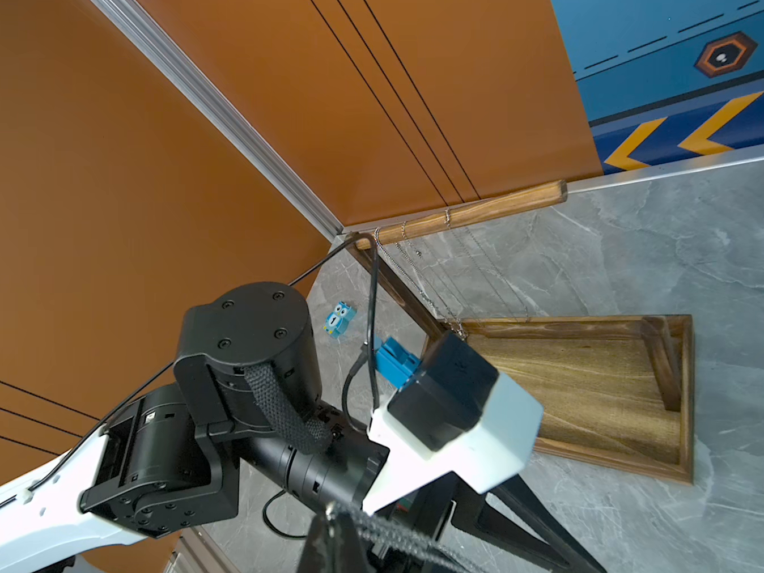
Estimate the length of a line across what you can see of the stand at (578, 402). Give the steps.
Physical span ≈ 15.5 cm
Endpoints: (577, 316), (580, 460)
Span in the image = sqrt((580 - 577)^2 + (460 - 316)^2) = 144 px
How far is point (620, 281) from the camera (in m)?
0.478
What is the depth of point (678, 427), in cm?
37.5
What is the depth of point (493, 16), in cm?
47.9
